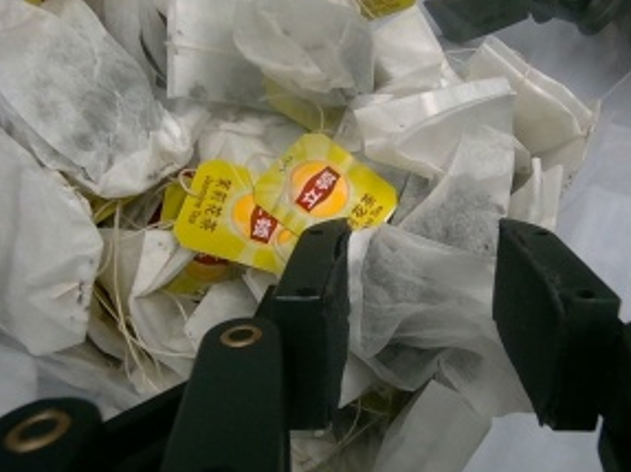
> Give a pixel on a white tea bag, and its distance along the optical axis in centimetres.
column 410, row 286, 10.2 cm
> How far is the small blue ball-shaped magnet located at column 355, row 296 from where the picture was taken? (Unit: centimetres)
Can't see any small blue ball-shaped magnet.
> Give a pixel on a yellow paper tag, and its distance along the optical axis in centimetres.
column 324, row 192, 12.3 cm
